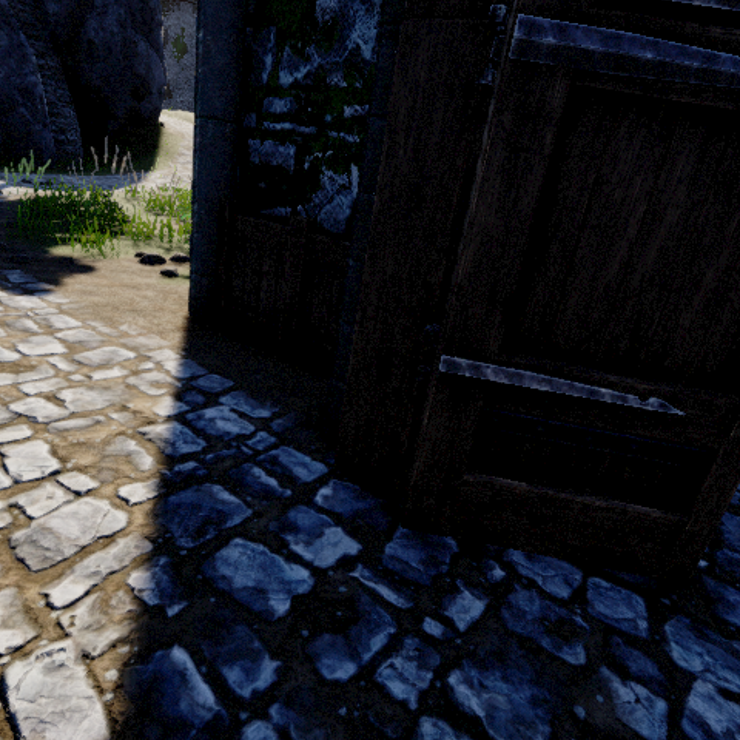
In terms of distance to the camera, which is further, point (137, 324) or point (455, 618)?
point (137, 324)

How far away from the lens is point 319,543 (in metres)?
2.22

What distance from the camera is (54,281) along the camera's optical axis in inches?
205

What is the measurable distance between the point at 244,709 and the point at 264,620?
1.06 feet

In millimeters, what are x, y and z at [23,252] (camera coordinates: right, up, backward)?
(-4288, 1462, -6115)

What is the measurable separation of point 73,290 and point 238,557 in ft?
13.6

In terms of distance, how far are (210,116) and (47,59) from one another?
67.5 ft

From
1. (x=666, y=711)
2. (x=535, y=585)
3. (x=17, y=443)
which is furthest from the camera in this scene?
(x=17, y=443)

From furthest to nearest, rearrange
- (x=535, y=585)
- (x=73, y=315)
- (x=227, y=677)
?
1. (x=73, y=315)
2. (x=535, y=585)
3. (x=227, y=677)

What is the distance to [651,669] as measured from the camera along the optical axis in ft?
6.15

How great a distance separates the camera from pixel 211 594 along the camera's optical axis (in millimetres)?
1882

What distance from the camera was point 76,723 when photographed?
141 cm

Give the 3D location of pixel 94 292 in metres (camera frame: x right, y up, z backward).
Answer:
(-2.83, 0.80, -5.08)

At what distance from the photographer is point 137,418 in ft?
9.70

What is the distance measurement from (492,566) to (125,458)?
1.91 m

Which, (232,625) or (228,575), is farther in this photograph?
(228,575)

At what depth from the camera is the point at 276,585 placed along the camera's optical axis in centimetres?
197

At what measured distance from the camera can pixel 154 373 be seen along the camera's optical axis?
140 inches

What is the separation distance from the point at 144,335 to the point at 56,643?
9.80ft

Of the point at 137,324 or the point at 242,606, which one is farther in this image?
the point at 137,324

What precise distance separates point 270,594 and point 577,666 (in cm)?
118

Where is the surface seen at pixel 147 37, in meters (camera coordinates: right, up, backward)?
(-9.61, 14.31, -21.15)

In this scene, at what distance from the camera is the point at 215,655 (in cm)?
166
